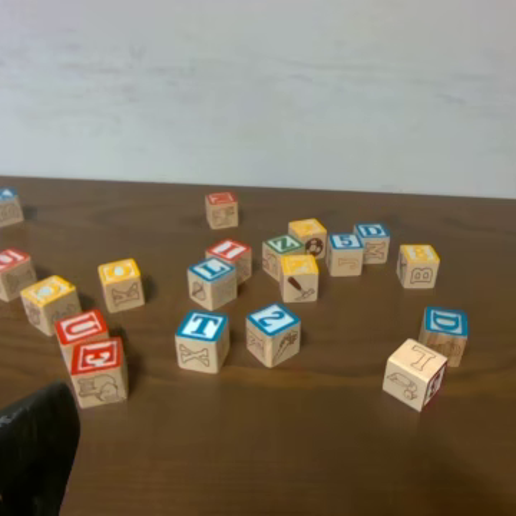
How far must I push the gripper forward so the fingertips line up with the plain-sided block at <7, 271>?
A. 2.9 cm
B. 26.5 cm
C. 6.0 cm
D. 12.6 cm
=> B
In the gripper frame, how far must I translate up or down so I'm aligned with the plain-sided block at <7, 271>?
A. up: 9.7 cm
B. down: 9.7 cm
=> B
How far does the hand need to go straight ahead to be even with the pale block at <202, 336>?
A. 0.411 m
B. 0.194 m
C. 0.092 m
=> B
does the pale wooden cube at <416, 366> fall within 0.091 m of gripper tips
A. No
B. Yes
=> A
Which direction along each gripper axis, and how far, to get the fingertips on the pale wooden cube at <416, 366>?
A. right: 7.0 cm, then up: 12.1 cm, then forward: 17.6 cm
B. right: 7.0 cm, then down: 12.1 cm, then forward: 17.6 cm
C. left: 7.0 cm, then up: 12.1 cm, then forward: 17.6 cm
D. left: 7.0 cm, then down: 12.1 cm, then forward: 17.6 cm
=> B
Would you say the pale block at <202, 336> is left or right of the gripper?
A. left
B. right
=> A
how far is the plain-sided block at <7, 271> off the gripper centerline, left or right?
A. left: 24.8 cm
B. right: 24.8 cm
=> A
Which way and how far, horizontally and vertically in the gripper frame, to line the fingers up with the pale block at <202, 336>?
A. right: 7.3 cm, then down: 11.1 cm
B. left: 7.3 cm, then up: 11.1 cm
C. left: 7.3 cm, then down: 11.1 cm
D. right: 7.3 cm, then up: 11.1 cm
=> C
